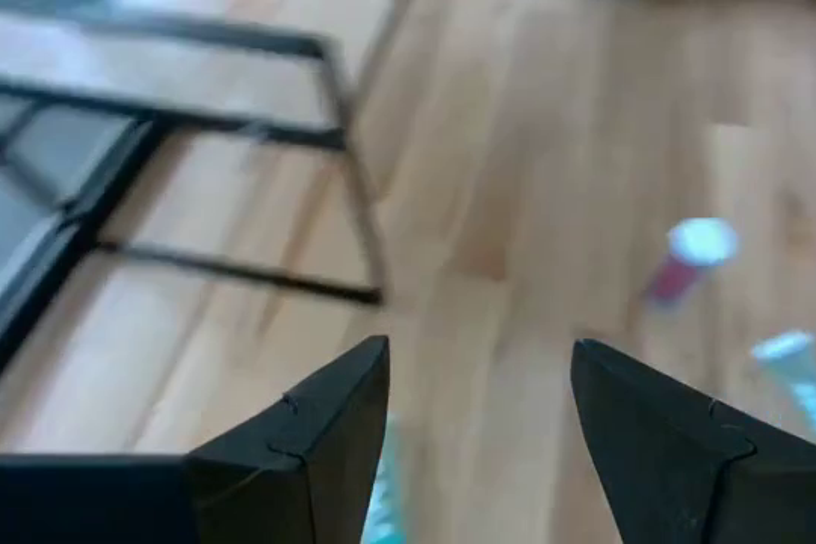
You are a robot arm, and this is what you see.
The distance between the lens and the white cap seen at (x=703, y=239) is 9.9 in.
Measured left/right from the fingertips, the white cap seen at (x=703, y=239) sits 4.8 in right.
